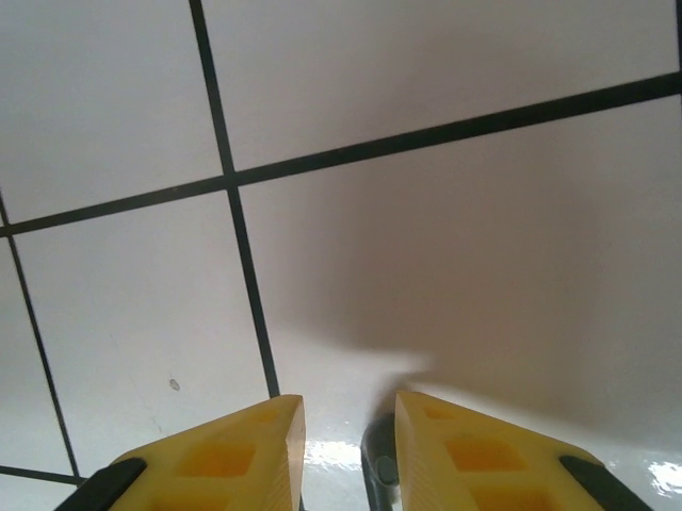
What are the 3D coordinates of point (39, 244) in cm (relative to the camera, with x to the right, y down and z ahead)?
(-10.5, -0.5, 14.6)

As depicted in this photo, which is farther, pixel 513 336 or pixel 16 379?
pixel 16 379

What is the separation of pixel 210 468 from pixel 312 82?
8.4cm

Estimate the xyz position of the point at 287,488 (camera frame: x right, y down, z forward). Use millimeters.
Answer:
(-9, 39, 71)

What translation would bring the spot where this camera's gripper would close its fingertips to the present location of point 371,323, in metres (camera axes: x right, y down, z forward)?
(0.006, -0.019, 0.012)

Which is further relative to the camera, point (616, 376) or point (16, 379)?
point (16, 379)

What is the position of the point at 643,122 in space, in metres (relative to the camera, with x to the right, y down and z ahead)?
(0.056, -0.025, 0.077)

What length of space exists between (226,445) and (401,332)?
4.9cm

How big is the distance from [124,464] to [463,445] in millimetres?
53

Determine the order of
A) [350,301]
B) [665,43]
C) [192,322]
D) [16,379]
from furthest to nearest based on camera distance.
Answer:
1. [16,379]
2. [192,322]
3. [350,301]
4. [665,43]

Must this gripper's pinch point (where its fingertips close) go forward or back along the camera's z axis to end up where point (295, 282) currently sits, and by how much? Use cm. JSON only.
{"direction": "forward", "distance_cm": 1.8}

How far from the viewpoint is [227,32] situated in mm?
104

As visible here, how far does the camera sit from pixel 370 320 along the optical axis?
105 millimetres

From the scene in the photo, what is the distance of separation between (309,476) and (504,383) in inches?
2.49

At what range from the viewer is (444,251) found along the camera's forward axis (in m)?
0.095

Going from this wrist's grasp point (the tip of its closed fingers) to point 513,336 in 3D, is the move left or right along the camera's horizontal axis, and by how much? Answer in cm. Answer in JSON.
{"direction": "right", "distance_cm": 3.6}

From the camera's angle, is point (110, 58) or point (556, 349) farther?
point (110, 58)

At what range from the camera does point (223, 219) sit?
4.54 inches

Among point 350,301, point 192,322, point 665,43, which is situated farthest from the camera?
point 192,322

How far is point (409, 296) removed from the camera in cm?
10.0

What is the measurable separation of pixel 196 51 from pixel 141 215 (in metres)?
0.050

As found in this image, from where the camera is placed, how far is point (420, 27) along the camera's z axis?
8.8 centimetres

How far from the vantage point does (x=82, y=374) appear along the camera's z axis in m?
0.151

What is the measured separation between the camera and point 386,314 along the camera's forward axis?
10.3 cm

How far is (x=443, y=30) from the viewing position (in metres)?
0.086

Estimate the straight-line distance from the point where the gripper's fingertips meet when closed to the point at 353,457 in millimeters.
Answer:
29

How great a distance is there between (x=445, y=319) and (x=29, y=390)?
0.546ft
